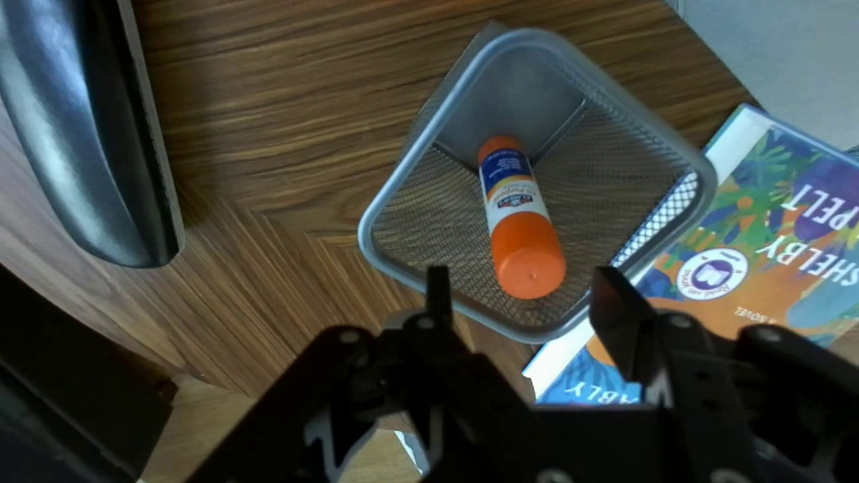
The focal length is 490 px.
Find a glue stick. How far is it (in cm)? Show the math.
Location: (523, 237)
Edges: (488, 225), (545, 209)
Span in the image = sqrt((545 - 488)^2 + (225 - 209)^2) = 59 px
True span ≈ 2.5 cm
Depth = focal length * true span / span in the image = 490 * 2.5 / 59 = 20.8 cm
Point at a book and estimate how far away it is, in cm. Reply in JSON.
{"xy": [762, 269], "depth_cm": 27.8}
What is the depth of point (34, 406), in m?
1.173
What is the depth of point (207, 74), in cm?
24.6
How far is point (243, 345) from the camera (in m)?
0.361
